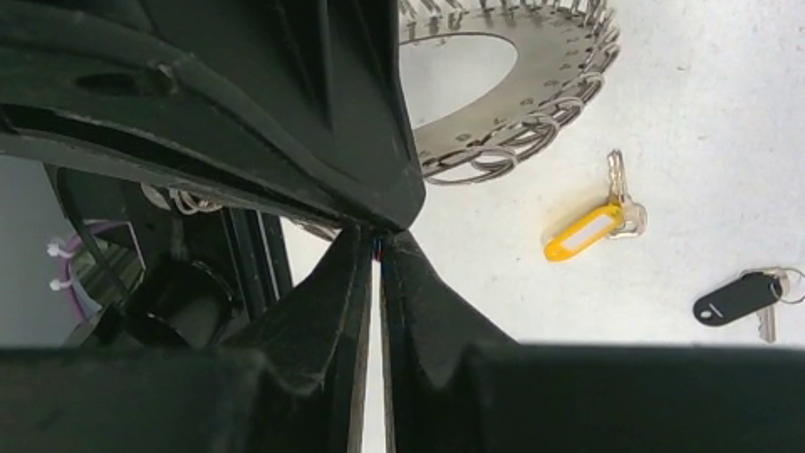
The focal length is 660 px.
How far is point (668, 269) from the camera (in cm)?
36.6
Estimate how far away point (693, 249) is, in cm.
35.7
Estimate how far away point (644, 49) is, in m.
0.31
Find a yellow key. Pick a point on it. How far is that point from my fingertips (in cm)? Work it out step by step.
Where the fingertips would meet: pixel (375, 237), depth ≈ 14.9 cm
Yellow key: pixel (591, 227), depth ≈ 35.0 cm
Forward = object depth - fingertip depth = 35.0 - 14.9 = 20.1 cm
Right of the fingertips ≈ 11.0 cm
Down from the fingertips ≈ 2.0 cm
Distance = √(forward² + right² + down²) = √(20.1² + 11.0² + 2.0²) = 23.0 cm
